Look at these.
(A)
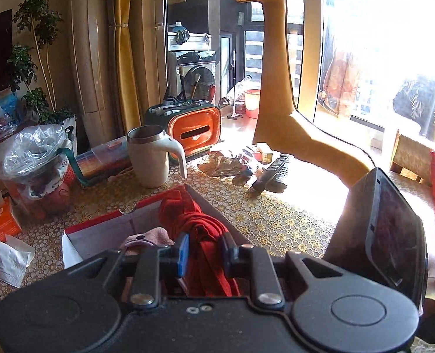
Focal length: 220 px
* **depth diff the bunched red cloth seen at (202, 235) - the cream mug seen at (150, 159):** -12 inches
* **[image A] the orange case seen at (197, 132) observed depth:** 23 inches
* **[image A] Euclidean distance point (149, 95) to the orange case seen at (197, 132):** 46 inches
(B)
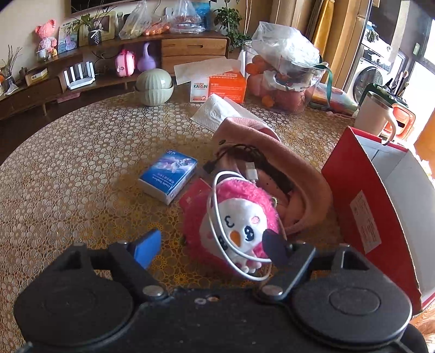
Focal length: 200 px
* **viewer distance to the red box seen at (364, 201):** 8 inches
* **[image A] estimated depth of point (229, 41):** 90 inches
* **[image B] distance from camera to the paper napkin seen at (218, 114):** 15 inches
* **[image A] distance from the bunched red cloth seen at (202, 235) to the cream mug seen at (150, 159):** 14 inches
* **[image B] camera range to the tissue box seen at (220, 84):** 16 inches
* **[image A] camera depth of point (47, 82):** 44 inches
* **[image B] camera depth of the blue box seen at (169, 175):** 10 inches
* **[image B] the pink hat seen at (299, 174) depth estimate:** 9 inches
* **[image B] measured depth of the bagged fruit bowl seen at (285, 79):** 16 inches
